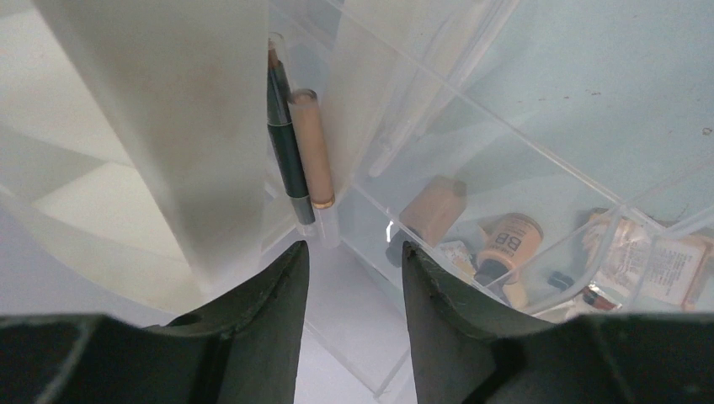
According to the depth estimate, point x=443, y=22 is 0.250 metres from the camera.
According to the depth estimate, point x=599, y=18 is 0.192 metres from the camera.
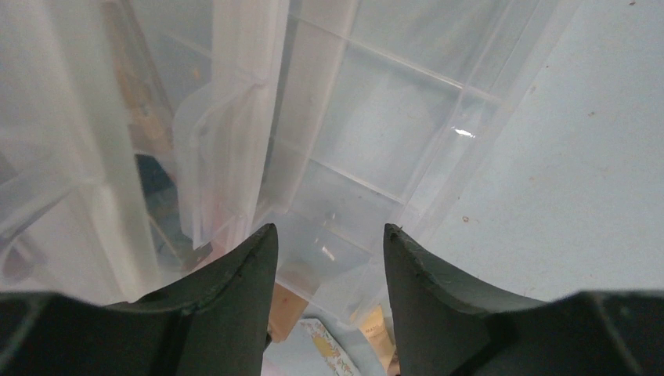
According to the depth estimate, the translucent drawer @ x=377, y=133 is 0.202 metres from the camera.
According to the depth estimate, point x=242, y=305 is 0.091 metres from the camera.
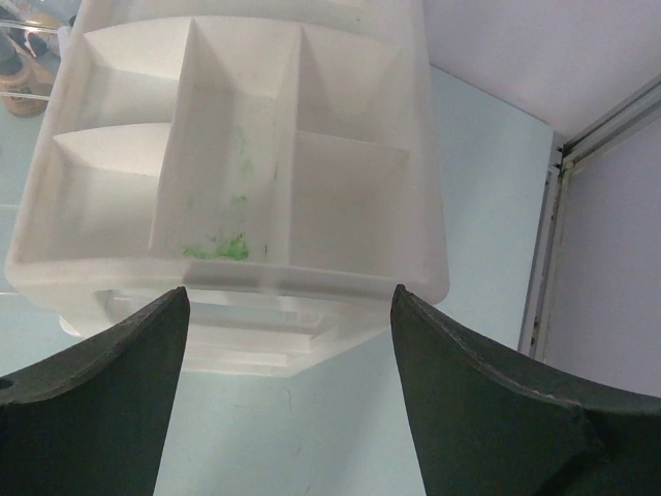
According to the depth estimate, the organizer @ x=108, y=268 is 0.152 metres from the camera.
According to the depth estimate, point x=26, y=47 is 0.430 metres from the camera.
